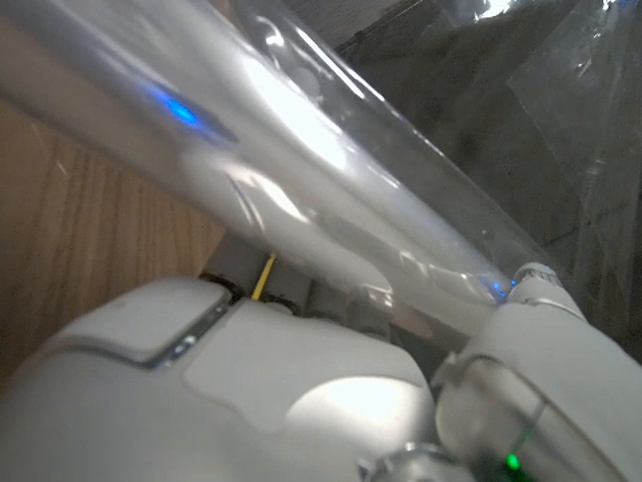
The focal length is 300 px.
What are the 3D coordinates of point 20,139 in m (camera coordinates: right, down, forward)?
(-0.129, -0.040, 0.147)

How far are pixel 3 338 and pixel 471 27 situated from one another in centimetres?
99.1

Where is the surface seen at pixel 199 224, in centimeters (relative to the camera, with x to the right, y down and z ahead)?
(-9.1, -1.1, 24.1)

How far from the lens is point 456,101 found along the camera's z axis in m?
0.69

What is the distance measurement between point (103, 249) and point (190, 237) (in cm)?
6.8

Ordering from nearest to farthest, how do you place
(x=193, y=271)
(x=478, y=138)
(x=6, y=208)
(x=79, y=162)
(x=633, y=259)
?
(x=6, y=208) → (x=79, y=162) → (x=193, y=271) → (x=633, y=259) → (x=478, y=138)

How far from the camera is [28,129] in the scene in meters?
0.15

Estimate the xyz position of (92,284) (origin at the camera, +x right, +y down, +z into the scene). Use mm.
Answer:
(-102, 19, 147)

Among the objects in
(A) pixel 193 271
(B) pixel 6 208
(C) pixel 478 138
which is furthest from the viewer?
(C) pixel 478 138

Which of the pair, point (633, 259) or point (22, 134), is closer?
point (22, 134)

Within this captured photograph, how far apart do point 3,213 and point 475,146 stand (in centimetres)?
69.8

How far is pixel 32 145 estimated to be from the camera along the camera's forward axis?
0.15m

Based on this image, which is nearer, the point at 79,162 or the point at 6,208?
the point at 6,208

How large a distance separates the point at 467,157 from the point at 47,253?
0.67 meters

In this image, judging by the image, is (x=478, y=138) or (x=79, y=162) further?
(x=478, y=138)

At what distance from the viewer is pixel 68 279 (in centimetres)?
13.9

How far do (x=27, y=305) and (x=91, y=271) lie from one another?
0.094 feet

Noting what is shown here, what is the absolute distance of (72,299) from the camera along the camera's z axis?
13.7 centimetres

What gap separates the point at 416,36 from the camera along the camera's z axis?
0.83 m

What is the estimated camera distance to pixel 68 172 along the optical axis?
0.528 ft

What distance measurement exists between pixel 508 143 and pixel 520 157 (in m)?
0.04

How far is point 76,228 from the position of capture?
5.98 inches

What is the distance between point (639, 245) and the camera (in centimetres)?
44.5
